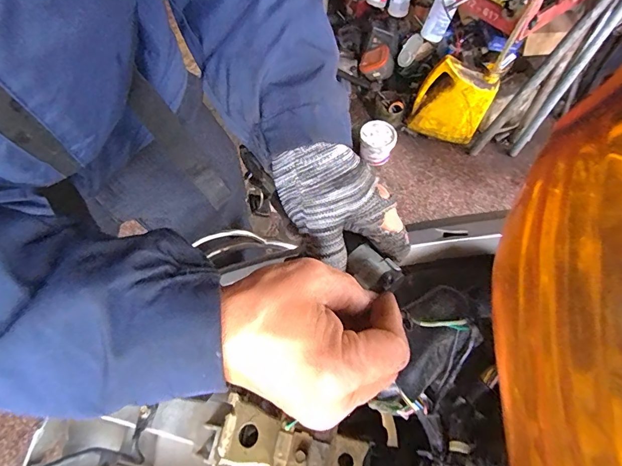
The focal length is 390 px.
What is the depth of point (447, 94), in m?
1.230
